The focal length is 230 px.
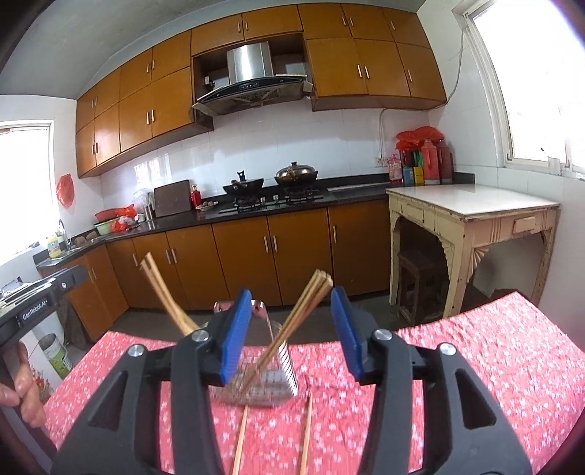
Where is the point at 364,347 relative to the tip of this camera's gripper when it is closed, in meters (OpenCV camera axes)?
(0.026, 0.005, -0.055)

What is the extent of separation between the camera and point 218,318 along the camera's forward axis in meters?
0.093

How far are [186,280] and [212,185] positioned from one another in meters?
0.854

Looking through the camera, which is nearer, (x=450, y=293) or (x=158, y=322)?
(x=450, y=293)

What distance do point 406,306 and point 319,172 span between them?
1239 millimetres

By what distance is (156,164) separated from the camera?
182.4cm

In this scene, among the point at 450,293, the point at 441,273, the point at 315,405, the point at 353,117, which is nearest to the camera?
the point at 315,405

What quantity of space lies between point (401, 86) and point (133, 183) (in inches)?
103.04

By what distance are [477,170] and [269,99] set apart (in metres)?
1.675

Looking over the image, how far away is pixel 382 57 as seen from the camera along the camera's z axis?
1176mm

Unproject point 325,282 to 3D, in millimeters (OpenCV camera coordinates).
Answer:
(37, 49, 241)

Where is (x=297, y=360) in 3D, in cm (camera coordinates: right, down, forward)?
(1.0, 23.1, 38.2)

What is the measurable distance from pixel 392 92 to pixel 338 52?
0.495 metres

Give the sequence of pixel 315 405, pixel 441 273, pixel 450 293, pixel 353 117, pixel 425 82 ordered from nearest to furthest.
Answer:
pixel 315 405
pixel 450 293
pixel 441 273
pixel 425 82
pixel 353 117

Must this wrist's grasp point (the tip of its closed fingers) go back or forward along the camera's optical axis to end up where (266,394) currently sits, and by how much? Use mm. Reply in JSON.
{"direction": "forward", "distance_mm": 153}

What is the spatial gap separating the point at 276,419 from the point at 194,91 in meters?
1.891

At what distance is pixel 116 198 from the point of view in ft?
6.319

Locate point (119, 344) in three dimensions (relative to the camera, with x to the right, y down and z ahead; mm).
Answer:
(-463, 284, 421)

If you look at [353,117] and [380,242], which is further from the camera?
[353,117]

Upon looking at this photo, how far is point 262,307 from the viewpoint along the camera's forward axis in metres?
0.306

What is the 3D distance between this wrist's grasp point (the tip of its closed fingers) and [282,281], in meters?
1.394

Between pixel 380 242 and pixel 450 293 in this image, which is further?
pixel 380 242

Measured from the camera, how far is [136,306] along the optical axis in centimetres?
165.6

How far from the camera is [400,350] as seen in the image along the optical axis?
6.8 cm

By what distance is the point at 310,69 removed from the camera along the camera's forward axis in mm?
1292

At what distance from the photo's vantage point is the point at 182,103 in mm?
1324

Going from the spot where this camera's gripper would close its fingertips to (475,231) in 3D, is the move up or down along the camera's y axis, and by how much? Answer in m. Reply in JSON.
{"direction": "up", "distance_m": 0.058}
